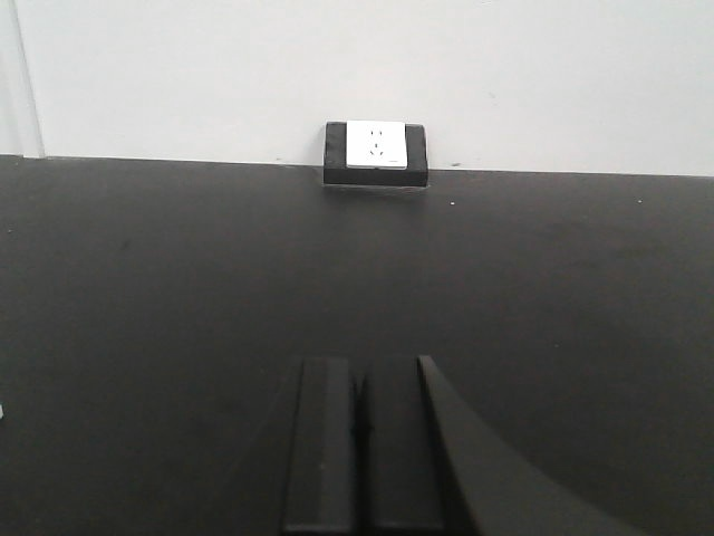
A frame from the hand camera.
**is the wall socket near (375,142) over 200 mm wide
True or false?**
false

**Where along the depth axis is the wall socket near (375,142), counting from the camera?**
Roughly 799 mm from the viewpoint.

